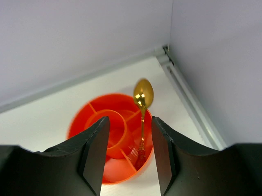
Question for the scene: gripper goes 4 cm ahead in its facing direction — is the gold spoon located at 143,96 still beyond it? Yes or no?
Yes.
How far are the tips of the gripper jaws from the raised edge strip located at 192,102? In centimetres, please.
27.4 cm.
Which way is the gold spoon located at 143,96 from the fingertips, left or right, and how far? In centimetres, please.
2.1 cm right.
